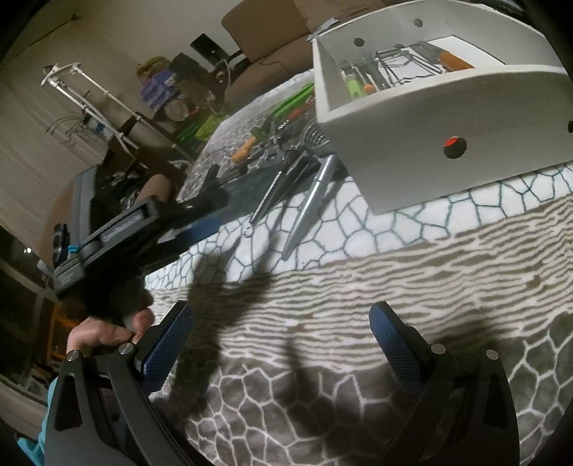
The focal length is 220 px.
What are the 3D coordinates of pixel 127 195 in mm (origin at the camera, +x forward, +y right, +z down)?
(903, -780, -214)

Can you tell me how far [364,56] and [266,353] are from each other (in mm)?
524

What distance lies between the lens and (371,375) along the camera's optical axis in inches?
4.81

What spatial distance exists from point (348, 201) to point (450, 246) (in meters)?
0.107

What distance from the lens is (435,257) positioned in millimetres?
133

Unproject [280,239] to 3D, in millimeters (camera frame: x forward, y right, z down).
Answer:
(238, -2, 1)

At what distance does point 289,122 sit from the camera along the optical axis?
33.4 centimetres

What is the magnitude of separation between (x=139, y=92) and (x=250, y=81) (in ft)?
4.313

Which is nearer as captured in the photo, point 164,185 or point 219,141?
point 219,141

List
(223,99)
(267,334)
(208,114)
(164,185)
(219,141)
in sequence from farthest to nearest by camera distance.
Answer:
1. (208,114)
2. (223,99)
3. (164,185)
4. (219,141)
5. (267,334)

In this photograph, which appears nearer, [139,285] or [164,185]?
[139,285]

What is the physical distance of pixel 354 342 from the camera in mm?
142

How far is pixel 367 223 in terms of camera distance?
183 mm

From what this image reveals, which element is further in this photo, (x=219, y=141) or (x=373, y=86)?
(x=219, y=141)

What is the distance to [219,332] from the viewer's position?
0.225 metres

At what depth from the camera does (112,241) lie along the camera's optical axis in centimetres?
11.7

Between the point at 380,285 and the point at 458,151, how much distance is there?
0.115m

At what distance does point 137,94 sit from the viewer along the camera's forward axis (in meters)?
1.363

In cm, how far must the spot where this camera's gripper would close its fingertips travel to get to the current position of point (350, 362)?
7.2

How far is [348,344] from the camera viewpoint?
0.473 feet

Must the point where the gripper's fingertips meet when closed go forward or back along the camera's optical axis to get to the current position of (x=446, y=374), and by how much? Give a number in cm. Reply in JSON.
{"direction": "back", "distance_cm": 7.9}

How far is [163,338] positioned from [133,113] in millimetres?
1548

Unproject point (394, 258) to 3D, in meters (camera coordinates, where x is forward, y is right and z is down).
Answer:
(0.154, 0.087, 0.016)

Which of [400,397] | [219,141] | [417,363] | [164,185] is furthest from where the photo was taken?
[164,185]

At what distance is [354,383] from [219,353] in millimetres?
148

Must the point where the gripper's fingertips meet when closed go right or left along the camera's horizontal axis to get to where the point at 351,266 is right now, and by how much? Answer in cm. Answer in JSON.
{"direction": "right", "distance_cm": 5.6}

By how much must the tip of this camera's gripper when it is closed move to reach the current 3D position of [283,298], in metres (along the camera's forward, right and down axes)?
(0.070, 0.001, 0.019)
